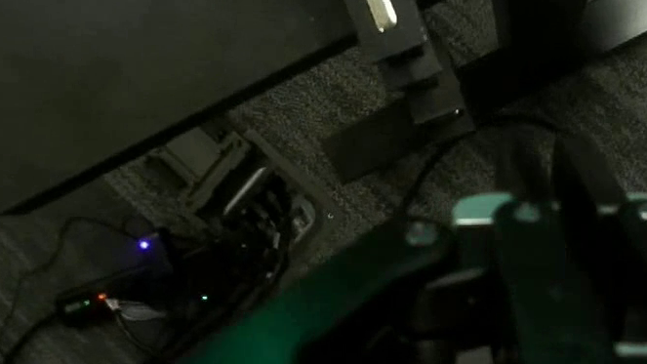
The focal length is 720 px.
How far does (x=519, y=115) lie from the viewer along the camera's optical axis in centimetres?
114.7

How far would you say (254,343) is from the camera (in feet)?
0.312

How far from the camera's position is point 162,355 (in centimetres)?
125.3

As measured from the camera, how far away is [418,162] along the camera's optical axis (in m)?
1.180

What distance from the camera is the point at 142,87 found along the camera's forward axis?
0.322 m

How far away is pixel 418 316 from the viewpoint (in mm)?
111

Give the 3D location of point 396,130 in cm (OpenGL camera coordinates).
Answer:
(12.1, 8.5, -116.8)

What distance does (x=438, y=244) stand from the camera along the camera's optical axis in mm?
112

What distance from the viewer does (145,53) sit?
0.323 m

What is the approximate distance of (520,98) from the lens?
1.156 meters

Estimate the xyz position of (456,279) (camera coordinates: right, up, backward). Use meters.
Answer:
(0.021, -0.015, -0.111)
